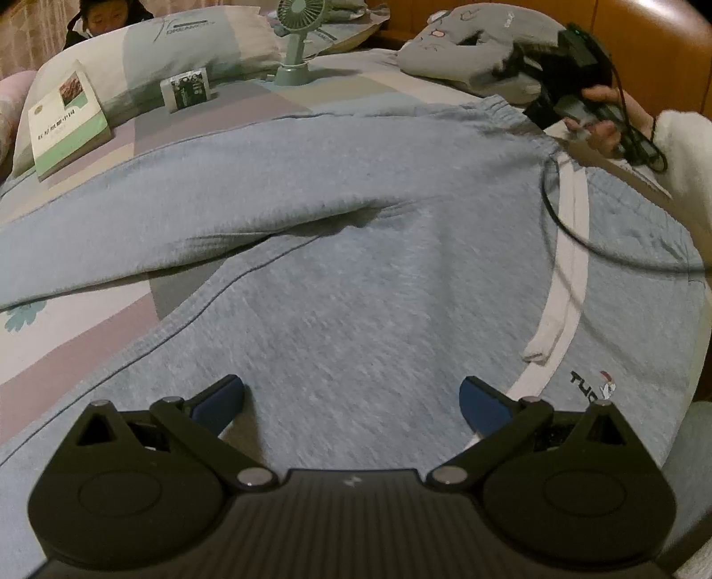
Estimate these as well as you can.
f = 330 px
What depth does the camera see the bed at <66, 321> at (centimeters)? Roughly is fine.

18cm.

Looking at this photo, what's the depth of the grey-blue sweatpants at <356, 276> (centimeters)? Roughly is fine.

19cm.

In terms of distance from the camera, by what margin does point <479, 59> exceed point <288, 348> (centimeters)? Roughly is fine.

27cm.

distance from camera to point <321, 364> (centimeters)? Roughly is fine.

16cm.

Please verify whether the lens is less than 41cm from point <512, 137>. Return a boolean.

True

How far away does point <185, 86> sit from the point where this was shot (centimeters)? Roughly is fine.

42cm.

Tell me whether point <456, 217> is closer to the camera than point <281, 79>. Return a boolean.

True

